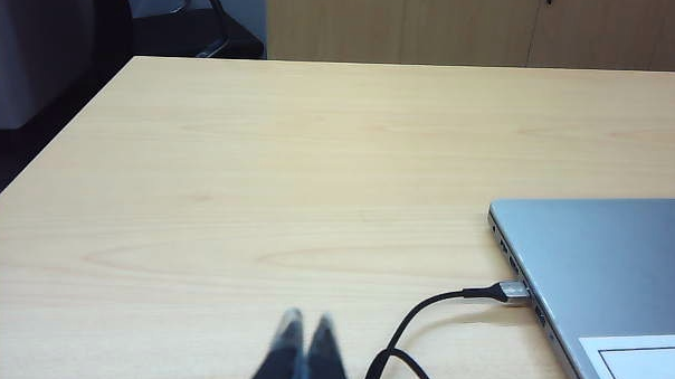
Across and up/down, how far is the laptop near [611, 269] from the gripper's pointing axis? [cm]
right by 17.1 cm and down by 15.5 cm
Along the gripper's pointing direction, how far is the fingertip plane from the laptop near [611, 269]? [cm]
18.1 cm
